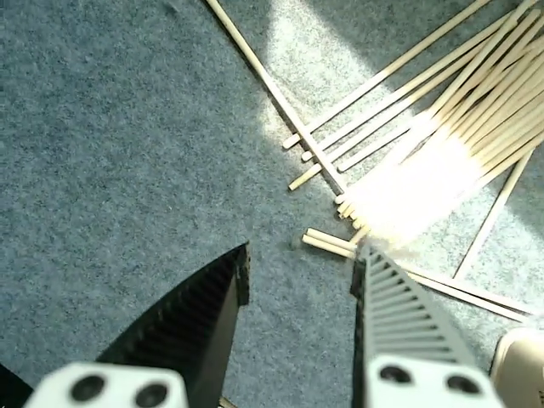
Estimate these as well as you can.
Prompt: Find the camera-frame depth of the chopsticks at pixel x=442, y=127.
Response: 27.8cm.

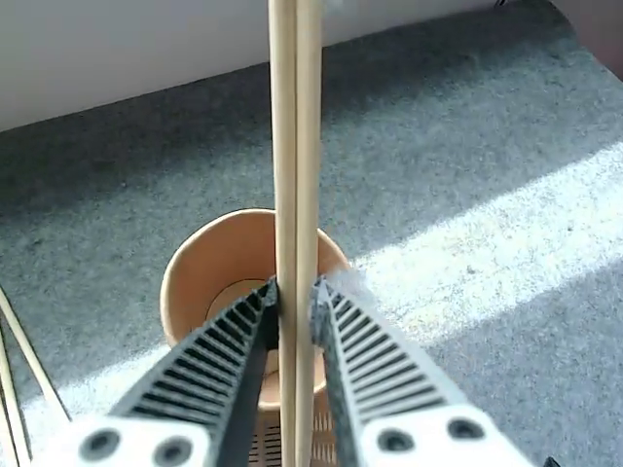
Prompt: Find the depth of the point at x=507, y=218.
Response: 47.8cm.

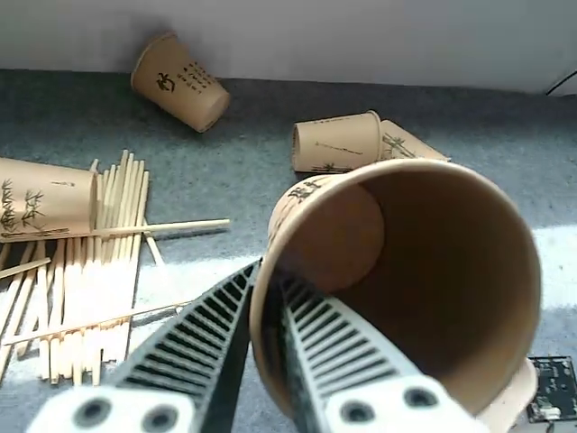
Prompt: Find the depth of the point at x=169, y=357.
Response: 9.0cm.

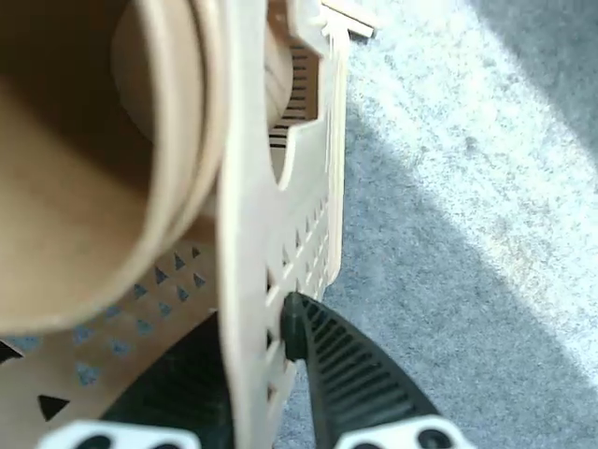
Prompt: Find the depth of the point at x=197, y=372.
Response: 9.3cm.

